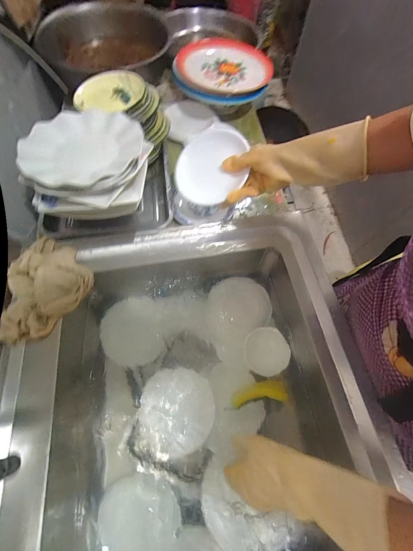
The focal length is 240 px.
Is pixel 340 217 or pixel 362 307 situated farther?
pixel 340 217

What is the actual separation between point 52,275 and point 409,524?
1.763 feet

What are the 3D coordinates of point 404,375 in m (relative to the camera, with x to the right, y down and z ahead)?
(0.246, 0.125, 0.293)

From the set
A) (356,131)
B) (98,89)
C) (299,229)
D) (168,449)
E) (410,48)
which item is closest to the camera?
(356,131)

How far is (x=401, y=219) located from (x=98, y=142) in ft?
4.432

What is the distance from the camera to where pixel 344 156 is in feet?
1.168

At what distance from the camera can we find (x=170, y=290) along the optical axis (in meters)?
0.527

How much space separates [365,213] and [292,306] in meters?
1.273

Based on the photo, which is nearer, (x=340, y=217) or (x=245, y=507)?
(x=245, y=507)

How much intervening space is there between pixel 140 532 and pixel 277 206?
0.707 meters

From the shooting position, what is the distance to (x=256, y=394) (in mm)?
454

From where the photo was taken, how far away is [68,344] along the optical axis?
46.6 centimetres

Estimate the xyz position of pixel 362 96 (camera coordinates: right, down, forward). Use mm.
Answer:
(910, -1040, 1370)

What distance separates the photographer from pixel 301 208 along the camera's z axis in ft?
5.108

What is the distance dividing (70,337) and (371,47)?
1769 mm

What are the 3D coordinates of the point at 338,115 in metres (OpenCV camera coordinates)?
(0.795, -0.963, 1.416)

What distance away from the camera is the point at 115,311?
1.695ft

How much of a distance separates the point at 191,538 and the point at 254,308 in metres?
0.411

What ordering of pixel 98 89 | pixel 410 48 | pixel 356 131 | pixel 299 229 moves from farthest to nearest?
1. pixel 410 48
2. pixel 98 89
3. pixel 299 229
4. pixel 356 131

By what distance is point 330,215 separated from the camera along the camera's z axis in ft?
5.032

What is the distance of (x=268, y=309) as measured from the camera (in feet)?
1.734

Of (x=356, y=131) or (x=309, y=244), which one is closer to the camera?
(x=356, y=131)

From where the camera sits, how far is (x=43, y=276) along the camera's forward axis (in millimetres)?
387
